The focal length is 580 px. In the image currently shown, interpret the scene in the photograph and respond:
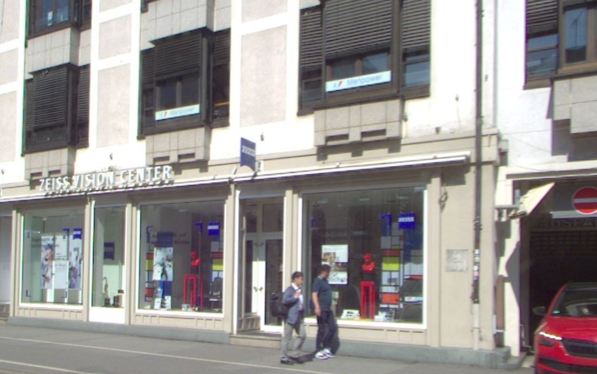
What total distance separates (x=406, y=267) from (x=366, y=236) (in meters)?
12.4

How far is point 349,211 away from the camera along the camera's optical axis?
1764 cm

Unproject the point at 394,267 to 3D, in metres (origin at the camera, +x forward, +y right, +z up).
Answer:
(13.10, 2.06, -1.71)

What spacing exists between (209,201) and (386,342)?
5.17m

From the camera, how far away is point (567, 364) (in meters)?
8.68

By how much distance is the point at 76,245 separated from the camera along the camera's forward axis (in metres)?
16.1

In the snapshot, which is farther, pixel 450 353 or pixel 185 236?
pixel 185 236

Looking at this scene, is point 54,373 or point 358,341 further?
point 358,341

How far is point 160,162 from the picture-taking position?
1435cm

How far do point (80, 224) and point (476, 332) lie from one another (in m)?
11.7

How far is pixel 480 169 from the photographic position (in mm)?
11307

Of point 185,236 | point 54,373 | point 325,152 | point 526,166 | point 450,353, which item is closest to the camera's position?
point 54,373

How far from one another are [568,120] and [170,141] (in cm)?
830

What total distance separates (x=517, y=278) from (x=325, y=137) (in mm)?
4593

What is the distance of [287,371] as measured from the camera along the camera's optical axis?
9732 millimetres

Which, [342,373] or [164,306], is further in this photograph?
[164,306]

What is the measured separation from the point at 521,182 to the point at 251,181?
5.35 meters

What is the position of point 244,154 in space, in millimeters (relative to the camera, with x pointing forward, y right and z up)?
(12555, -1168, 660)

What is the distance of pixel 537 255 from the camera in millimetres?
14874

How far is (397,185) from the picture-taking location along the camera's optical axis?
1210cm

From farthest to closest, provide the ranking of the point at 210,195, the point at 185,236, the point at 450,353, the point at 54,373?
the point at 185,236 → the point at 210,195 → the point at 450,353 → the point at 54,373

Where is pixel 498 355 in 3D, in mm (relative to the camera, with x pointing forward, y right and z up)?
(10645, 3484, -2881)

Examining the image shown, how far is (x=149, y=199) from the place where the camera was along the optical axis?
14500 millimetres
